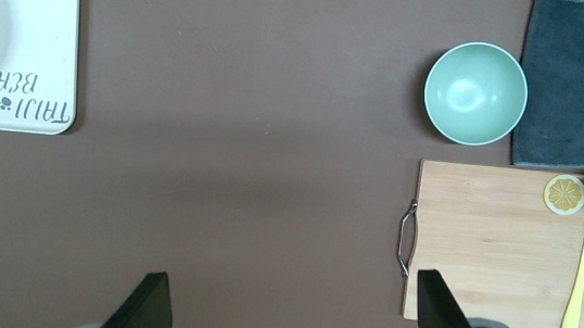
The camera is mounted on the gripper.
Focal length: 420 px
Q1. which is smaller irl, the lemon slice or the green bowl @ (x=475, y=92)
A1. The lemon slice

Q2. Horizontally in the image, is the lemon slice on the left or the right of the green bowl @ (x=475, y=92)?
A2. Right

Q3. Should the wooden cutting board @ (x=505, y=253) go down or up in the frame in order to reach the green bowl @ (x=475, y=92)?
A3. Up

